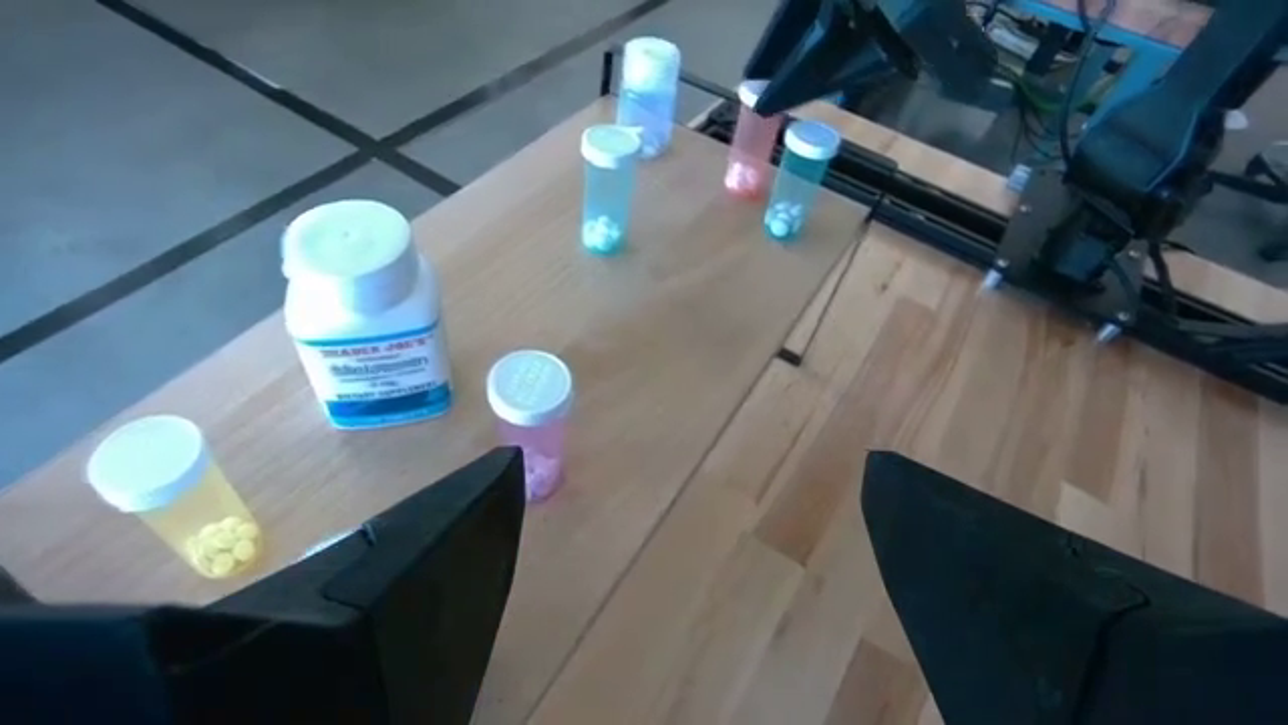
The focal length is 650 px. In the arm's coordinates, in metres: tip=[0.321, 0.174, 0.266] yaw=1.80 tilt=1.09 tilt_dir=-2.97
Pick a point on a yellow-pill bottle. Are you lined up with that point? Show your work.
Yellow-pill bottle: at (172, 494)
Going straight down, the gripper lands at: (636, 704)
Offset right in the image ≈ -0.133 m
Offset up in the image ≈ 0.032 m
Image right, in the arm's axes = (cos(yaw), sin(yaw)) = (cos(1.80), sin(1.80)) = (-0.227, 0.974)
Image up, in the arm's axes = (-sin(yaw), cos(yaw)) = (-0.974, -0.227)
Move = offset right × image right + offset up × image up = -0.133 × (-0.227, 0.974) + 0.032 × (-0.974, -0.227) = (-0.001, -0.137) m
Goal = tip + move = (0.321, 0.174) + (-0.001, -0.137) = (0.320, 0.037) m
Distance to move = √((-0.001)² + (-0.137)²) = 0.137 m
Lined up (within 0.02 m)? 0.137 ≥ 0.02, so no
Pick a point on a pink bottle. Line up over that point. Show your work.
Pink bottle: at (755, 146)
Going straight down, the gripper lands at: (636, 704)
Offset right in the image ≈ 0.065 m
Offset up in the image ≈ 0.306 m
Image right, in the arm's axes = (cos(yaw), sin(yaw)) = (cos(1.80), sin(1.80)) = (-0.227, 0.974)
Image up, in the arm's axes = (-sin(yaw), cos(yaw)) = (-0.974, -0.227)
Move = offset right × image right + offset up × image up = 0.065 × (-0.227, 0.974) + 0.306 × (-0.974, -0.227) = (-0.313, -0.006) m
Goal = tip + move = (0.321, 0.174) + (-0.313, -0.006) = (0.008, 0.168) m
Distance to move = √((-0.313)² + (-0.006)²) = 0.313 m
Lined up already (within 0.02 m)? 0.313 ≥ 0.02, so no
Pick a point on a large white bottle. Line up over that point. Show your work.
Large white bottle: at (359, 317)
Going straight down, the gripper lands at: (636, 704)
Offset right in the image ≈ -0.100 m
Offset up in the image ≈ 0.097 m
Image right, in the arm's axes = (cos(yaw), sin(yaw)) = (cos(1.80), sin(1.80)) = (-0.227, 0.974)
Image up, in the arm's axes = (-sin(yaw), cos(yaw)) = (-0.974, -0.227)
Move = offset right × image right + offset up × image up = -0.100 × (-0.227, 0.974) + 0.097 × (-0.974, -0.227) = (-0.072, -0.119) m
Goal = tip + move = (0.321, 0.174) + (-0.072, -0.119) = (0.249, 0.055) m
Distance to move = √((-0.072)² + (-0.119)²) = 0.139 m
Lined up already (within 0.02 m)? 0.139 ≥ 0.02, so no
